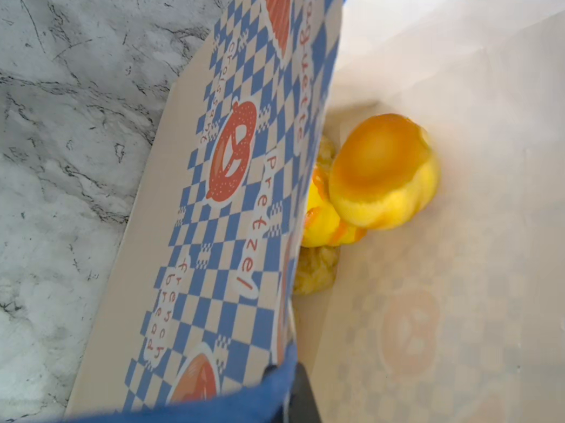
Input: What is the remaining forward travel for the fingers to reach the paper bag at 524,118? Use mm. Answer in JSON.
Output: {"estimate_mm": 134}
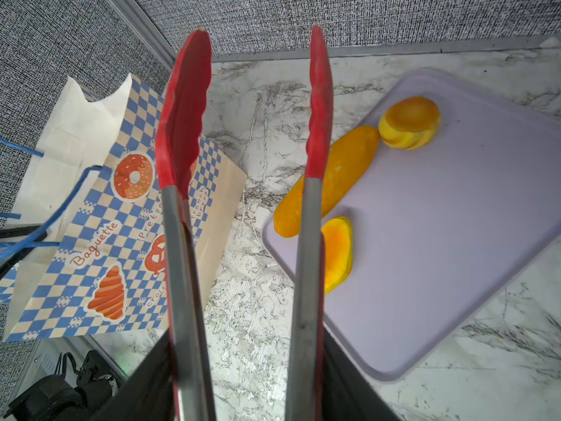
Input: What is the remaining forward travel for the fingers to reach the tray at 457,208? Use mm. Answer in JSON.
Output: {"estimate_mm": 215}
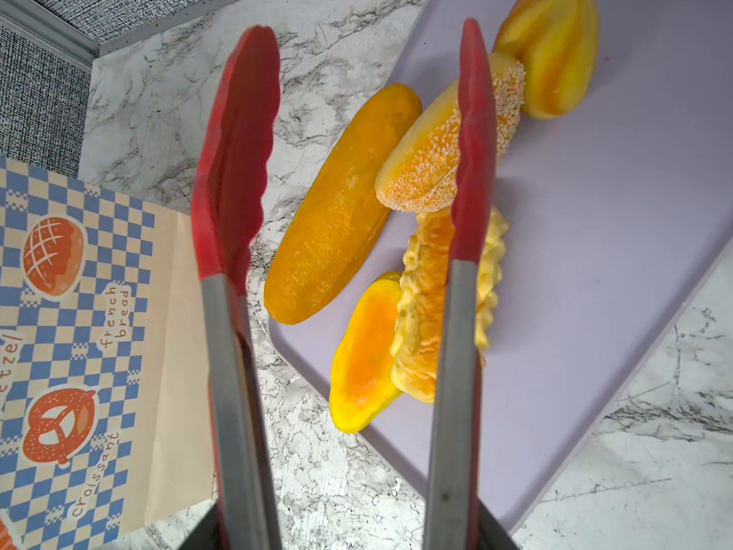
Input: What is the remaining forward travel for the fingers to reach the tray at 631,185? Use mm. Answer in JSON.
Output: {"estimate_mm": 189}
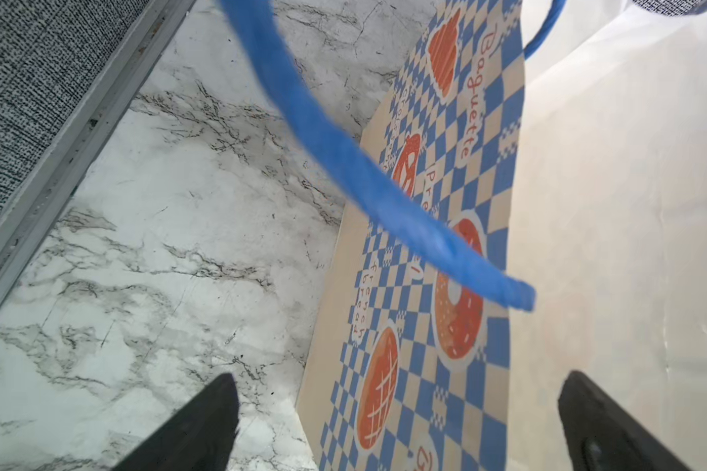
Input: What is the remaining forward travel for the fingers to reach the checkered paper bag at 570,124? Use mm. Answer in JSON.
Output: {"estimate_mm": 184}
